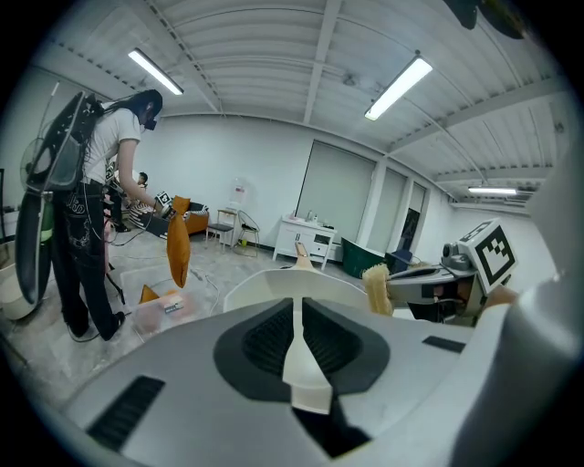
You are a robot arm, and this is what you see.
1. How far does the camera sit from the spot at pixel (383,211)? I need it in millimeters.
The spot at pixel (383,211) appears at a camera distance of 2903 millimeters.
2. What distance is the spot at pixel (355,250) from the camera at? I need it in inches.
Seen from the camera, the spot at pixel (355,250) lies at a depth of 91.6 inches.
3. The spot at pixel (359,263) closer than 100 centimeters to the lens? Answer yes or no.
No.
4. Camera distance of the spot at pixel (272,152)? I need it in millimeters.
The spot at pixel (272,152) is at a depth of 2548 millimeters.
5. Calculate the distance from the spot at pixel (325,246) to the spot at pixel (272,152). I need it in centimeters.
The spot at pixel (272,152) lies at a distance from the spot at pixel (325,246) of about 213.2 centimeters.
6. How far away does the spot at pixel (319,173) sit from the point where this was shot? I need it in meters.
The range from the camera to the spot at pixel (319,173) is 2.738 meters.
